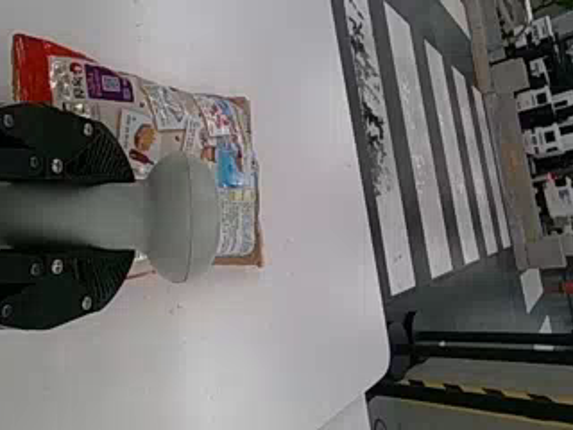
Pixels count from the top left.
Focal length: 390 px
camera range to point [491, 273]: 4473 mm
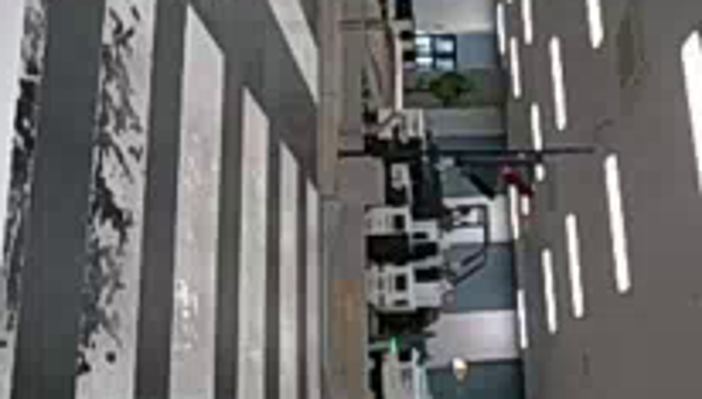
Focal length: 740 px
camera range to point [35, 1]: 2246 mm
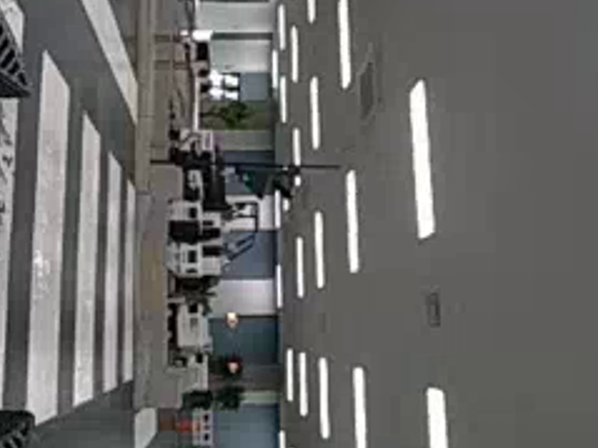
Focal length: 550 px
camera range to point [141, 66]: 6689 mm
